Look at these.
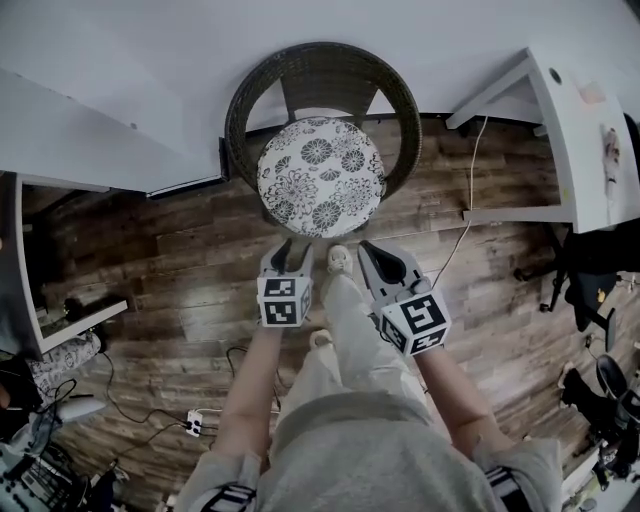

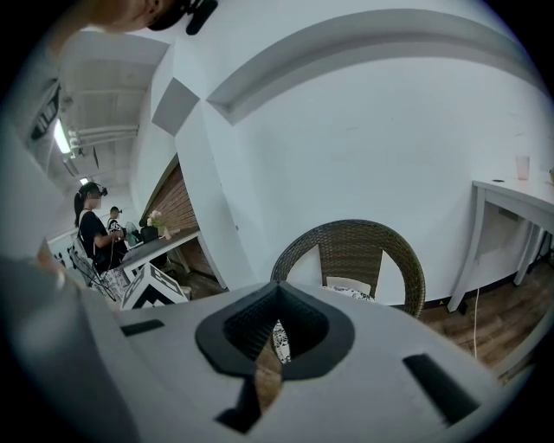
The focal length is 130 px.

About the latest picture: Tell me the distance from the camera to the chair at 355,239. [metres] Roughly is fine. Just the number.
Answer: 0.49
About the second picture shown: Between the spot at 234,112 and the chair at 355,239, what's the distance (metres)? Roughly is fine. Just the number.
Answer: 0.94
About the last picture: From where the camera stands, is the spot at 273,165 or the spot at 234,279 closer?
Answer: spot at 273,165
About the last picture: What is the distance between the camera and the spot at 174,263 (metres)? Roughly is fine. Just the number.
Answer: 2.25
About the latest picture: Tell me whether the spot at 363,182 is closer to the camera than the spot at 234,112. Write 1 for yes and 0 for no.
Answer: 1
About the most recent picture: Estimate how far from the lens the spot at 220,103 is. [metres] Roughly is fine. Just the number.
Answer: 0.59
